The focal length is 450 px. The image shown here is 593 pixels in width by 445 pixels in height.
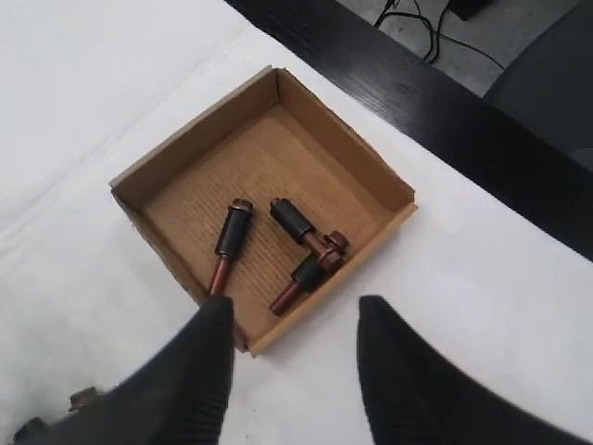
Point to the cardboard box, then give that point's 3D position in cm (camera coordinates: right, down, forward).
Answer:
[195,139], at (-7.6, -4.7, 33.8)

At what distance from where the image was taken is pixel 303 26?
1.344ft

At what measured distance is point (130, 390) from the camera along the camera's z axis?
0.242 ft

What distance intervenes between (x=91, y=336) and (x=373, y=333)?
27.5 cm

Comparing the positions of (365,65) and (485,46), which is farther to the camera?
(485,46)

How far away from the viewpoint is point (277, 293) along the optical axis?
0.33 m

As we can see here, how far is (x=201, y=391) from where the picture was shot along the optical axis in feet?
0.27

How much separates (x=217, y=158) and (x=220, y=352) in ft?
0.90

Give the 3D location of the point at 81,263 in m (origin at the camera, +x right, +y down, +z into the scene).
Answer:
(-0.157, 0.044, 0.332)

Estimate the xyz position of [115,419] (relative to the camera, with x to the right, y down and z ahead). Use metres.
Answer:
(-0.026, 0.031, 0.065)

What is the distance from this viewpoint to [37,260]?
33.2cm

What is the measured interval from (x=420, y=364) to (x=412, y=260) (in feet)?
0.87

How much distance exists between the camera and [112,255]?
33.5cm

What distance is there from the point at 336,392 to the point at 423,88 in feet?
0.84

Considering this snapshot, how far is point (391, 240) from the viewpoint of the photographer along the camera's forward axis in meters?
0.34

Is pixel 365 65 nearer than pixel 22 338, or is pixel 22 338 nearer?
pixel 22 338

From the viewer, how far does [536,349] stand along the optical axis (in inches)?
12.64
